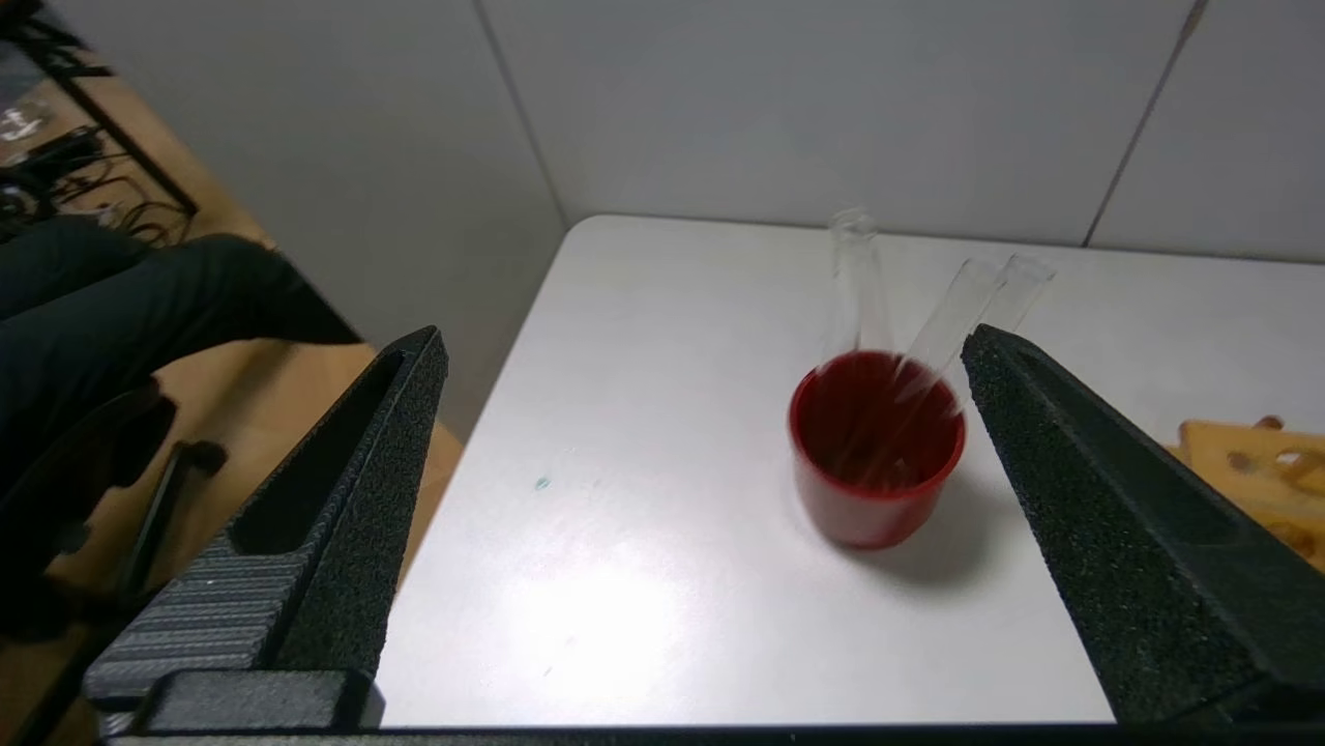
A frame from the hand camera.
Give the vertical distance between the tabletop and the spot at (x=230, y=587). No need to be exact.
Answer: Its height is 32 centimeters.
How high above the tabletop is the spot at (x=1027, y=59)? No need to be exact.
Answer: Its height is 14 centimeters.
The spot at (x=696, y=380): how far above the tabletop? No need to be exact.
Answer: Its height is 0 centimeters.
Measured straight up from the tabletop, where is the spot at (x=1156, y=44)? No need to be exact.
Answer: Its height is 15 centimeters.
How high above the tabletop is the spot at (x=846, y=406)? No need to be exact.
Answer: It's 6 centimeters up.
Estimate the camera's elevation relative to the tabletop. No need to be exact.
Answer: The camera is at 39 centimeters.
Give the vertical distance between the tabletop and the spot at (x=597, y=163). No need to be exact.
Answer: Its height is 5 centimeters.
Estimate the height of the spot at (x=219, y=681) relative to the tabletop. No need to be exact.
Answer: It's 33 centimeters up.
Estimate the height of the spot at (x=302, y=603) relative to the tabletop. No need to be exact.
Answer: Its height is 32 centimeters.
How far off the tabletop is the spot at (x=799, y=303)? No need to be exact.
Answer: Its height is 0 centimeters.
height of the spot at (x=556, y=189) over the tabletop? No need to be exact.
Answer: It's 2 centimeters up.
